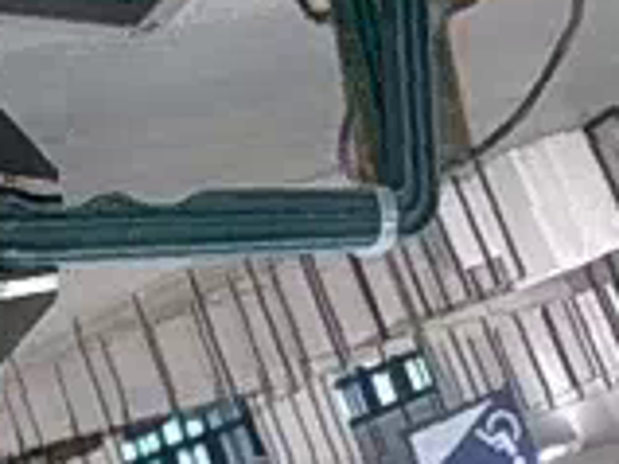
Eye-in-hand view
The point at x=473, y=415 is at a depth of 13.3 feet.
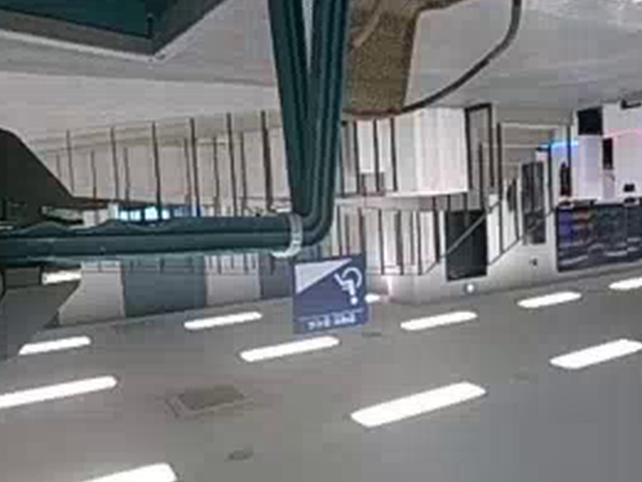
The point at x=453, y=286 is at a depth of 26.6 feet.
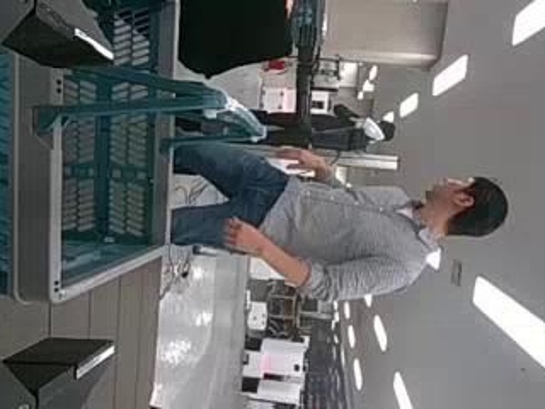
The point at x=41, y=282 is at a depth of 0.8 feet.
